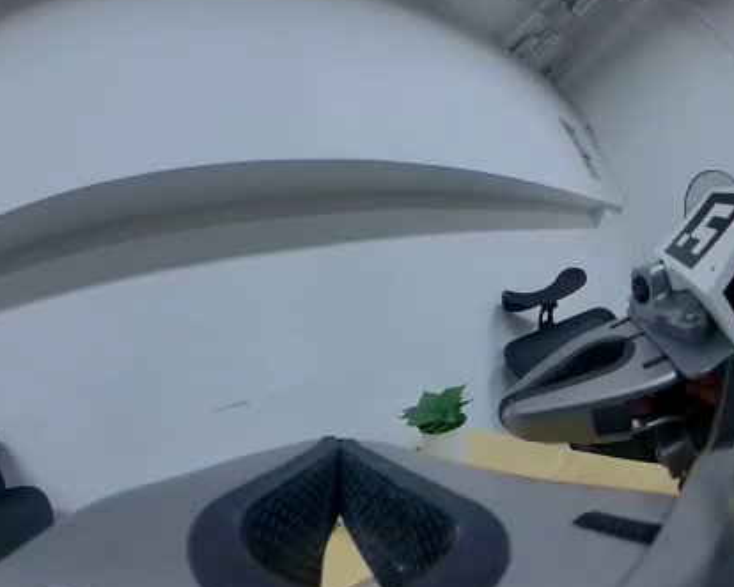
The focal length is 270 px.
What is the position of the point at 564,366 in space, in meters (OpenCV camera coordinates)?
(0.143, 0.050, 0.168)

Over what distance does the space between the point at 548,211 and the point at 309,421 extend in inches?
62.76

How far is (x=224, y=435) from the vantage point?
18.73 inches

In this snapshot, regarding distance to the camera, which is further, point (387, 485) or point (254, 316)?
point (254, 316)

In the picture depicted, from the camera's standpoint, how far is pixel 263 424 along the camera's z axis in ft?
1.700

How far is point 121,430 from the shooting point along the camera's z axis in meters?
0.378

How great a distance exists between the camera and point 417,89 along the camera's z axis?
0.832 meters

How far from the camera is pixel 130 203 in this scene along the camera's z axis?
42.9 centimetres

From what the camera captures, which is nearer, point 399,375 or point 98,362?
point 98,362

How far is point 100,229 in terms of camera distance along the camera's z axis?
0.438 m

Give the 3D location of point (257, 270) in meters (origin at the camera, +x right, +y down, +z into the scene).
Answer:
(-0.255, -0.057, 0.594)

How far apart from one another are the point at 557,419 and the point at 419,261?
720 mm

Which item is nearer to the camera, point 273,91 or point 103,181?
point 103,181

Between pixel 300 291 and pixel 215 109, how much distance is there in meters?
0.477

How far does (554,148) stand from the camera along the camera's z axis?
135.2cm

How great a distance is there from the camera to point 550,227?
51.88 inches

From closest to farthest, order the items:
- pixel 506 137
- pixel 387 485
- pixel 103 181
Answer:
pixel 387 485, pixel 103 181, pixel 506 137

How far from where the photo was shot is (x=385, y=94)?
2.431 ft

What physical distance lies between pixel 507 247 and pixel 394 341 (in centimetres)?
69.9

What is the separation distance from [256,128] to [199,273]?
0.353m

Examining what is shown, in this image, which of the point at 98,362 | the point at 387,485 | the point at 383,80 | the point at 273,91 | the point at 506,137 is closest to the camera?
the point at 387,485

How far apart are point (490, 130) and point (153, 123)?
1.152m

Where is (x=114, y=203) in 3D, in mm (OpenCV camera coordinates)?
(-521, -202, 404)
